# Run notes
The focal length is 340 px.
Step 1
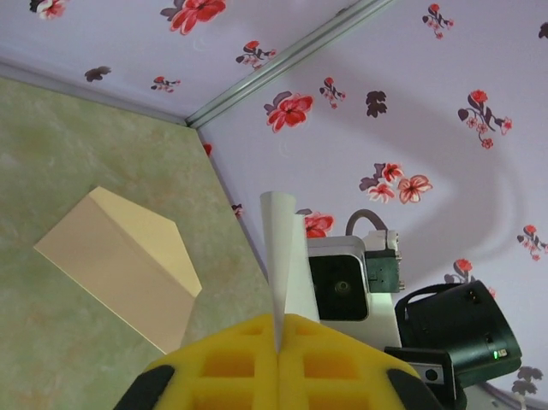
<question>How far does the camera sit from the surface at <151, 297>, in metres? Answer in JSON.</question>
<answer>{"value_m": 0.451}</answer>
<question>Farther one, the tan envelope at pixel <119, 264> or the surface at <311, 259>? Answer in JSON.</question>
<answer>{"value": "tan envelope at pixel <119, 264>"}</answer>
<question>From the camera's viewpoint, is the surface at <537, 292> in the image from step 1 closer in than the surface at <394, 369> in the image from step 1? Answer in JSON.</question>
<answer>{"value": false}</answer>
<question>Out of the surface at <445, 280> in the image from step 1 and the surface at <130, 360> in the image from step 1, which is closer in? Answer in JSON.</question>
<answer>{"value": "surface at <130, 360> in the image from step 1"}</answer>
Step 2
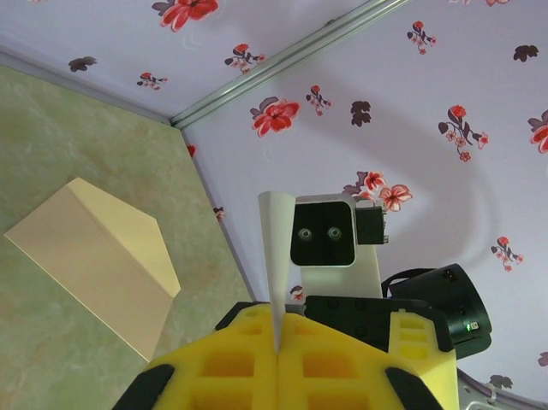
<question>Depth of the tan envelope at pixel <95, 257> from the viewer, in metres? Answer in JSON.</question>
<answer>{"value_m": 0.411}</answer>
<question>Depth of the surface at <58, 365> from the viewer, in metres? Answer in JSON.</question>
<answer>{"value_m": 0.317}</answer>
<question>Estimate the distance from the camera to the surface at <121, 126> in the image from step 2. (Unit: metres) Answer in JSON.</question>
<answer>{"value_m": 0.588}</answer>
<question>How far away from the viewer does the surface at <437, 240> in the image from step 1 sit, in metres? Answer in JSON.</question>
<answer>{"value_m": 0.705}</answer>
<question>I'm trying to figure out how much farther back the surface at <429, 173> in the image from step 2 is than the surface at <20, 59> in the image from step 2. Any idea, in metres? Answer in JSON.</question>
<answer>{"value_m": 0.263}</answer>
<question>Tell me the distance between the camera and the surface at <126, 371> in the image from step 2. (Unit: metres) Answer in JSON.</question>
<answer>{"value_m": 0.380}</answer>
